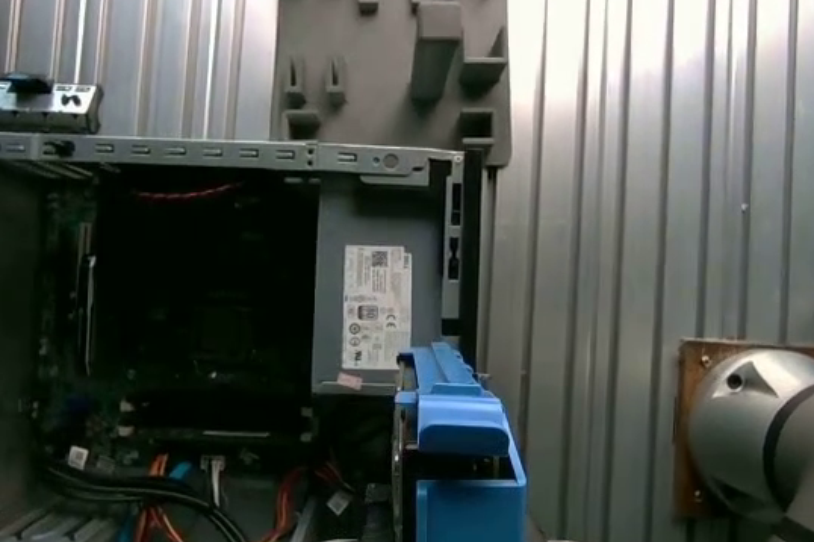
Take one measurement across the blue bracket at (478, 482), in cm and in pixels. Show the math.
Actual size ≈ 2.1 cm
Edge pixels: (416, 488), (524, 478)
Apparent size = √((524 − 416)² + (488 − 478)²) = 108 px
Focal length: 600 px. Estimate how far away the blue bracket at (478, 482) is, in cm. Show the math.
Distance from the camera = focal length × actual size ÷ apparent size = 600 × 2.1 ÷ 108 = 11.7 cm
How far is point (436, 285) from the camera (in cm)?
37.8
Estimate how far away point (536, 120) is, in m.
0.547
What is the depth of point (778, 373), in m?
0.484
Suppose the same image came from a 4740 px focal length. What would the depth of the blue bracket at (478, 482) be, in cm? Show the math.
Distance from the camera = focal length × actual size ÷ apparent size = 4740 × 2.1 ÷ 108 = 92.2 cm
